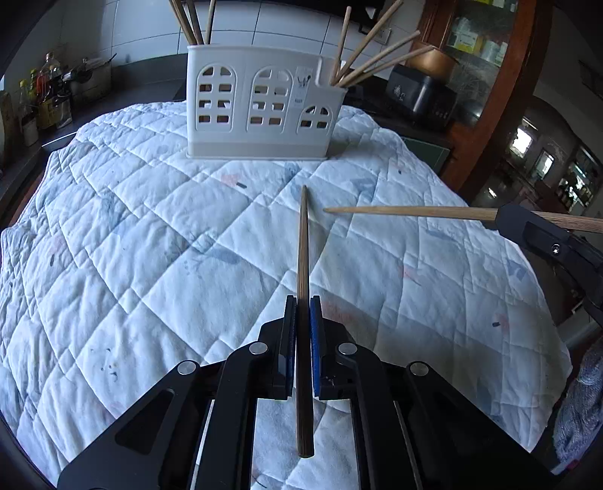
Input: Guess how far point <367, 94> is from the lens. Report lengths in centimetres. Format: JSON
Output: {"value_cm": 97.9}
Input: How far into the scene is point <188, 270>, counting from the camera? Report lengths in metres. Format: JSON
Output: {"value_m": 0.158}
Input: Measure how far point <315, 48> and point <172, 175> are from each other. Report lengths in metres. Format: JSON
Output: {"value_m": 1.063}
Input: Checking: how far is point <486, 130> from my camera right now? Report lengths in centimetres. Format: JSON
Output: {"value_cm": 69.6}
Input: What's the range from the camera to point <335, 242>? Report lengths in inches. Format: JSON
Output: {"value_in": 8.3}
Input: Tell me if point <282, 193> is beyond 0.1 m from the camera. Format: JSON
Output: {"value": true}
